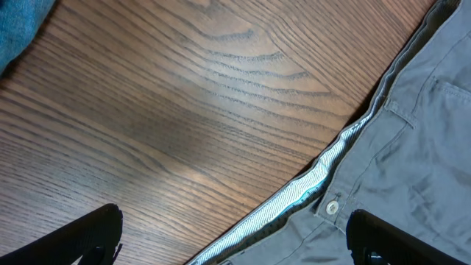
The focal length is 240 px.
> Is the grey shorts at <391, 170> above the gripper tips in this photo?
yes
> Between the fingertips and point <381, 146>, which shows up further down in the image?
the fingertips
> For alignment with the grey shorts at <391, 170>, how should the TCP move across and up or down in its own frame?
right: 7.0 inches, down: 3.4 inches
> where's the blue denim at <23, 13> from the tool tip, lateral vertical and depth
left: 4.6 inches, up: 2.9 inches, forward: 2.9 inches
